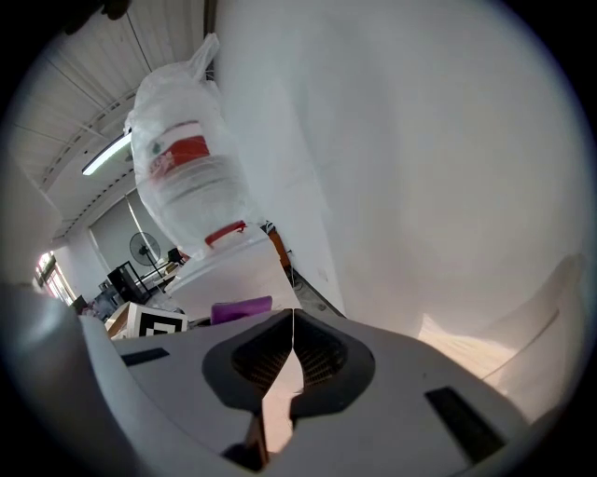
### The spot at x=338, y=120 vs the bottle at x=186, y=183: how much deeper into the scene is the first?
Around 4.4 cm deeper.

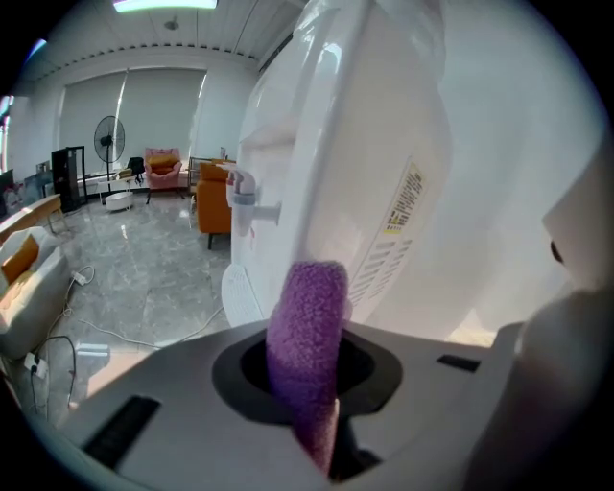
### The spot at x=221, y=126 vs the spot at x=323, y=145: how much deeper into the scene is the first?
Around 191.5 cm deeper.

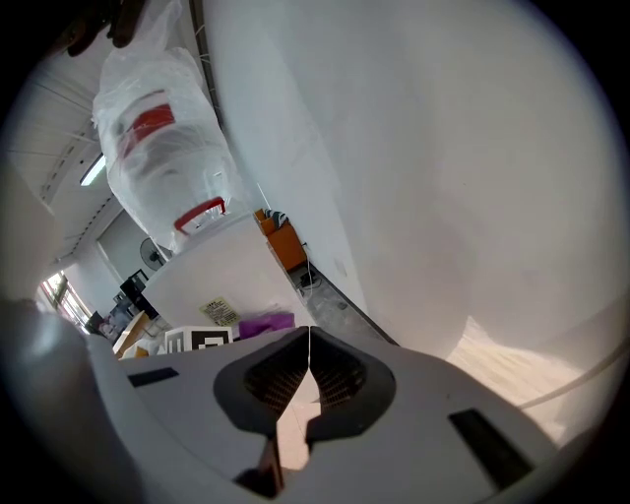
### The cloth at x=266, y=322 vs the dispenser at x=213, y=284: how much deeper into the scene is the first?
Around 4.7 cm deeper.

